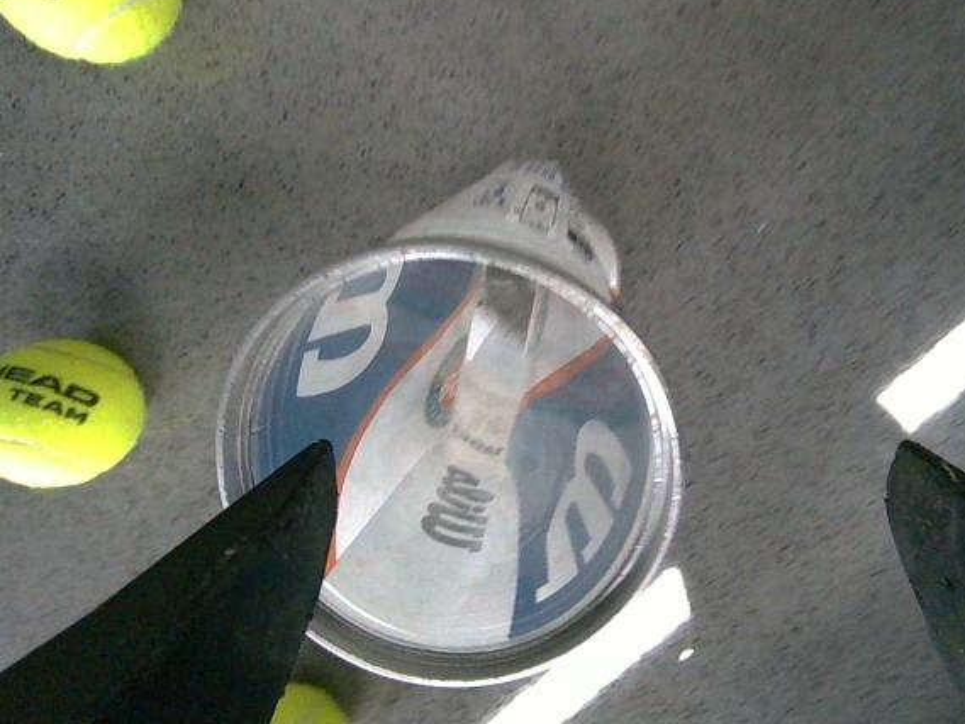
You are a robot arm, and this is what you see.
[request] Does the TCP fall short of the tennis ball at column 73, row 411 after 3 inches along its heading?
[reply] Yes
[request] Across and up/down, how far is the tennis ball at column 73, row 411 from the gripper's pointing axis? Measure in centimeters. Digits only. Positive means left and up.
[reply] +21, -11
